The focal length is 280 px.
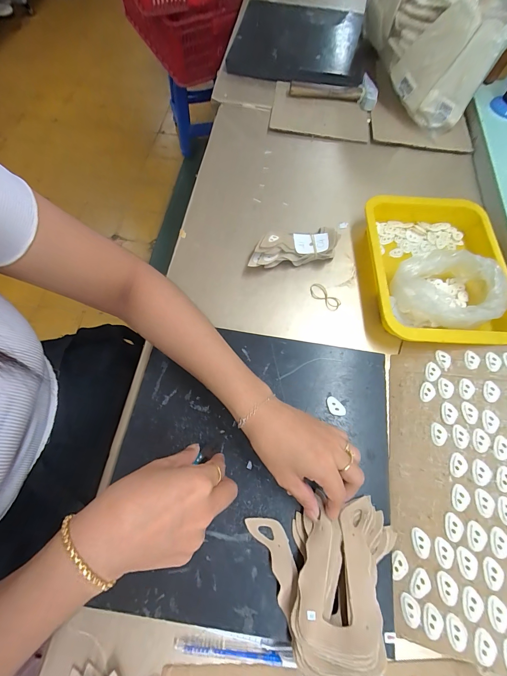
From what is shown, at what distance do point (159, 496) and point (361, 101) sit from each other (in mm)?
795

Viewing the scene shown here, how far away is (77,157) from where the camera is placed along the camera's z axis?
1651 mm

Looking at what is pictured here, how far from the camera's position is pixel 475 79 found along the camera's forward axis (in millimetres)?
530

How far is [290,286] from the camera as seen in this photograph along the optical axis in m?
0.441

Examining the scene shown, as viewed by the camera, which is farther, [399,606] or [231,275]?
[231,275]

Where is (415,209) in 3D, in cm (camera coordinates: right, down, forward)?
(26.8, -21.2, 46.8)

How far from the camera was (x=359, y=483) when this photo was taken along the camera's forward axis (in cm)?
27.5

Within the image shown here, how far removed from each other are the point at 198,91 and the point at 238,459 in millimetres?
1793

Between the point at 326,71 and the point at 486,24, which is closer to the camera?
the point at 486,24

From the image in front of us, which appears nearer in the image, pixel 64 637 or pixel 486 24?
pixel 64 637

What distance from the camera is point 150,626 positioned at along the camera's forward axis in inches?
11.06

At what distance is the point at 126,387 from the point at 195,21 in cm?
121.8

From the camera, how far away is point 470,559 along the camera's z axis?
0.289 meters

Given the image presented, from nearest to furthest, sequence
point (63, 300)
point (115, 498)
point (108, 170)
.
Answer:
point (115, 498) → point (63, 300) → point (108, 170)

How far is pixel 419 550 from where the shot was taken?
0.302 m

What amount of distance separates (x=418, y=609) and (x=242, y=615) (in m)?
0.176

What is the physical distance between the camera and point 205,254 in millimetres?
470

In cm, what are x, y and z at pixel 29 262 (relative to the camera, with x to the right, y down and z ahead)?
(-19.8, -6.7, 25.2)

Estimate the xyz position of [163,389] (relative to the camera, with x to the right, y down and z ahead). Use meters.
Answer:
(-0.110, 0.064, 0.349)

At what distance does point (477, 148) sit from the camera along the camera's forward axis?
0.574 meters

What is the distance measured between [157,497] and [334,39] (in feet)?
3.205

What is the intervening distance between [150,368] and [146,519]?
0.613 feet

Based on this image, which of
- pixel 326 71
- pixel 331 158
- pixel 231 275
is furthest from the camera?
pixel 326 71
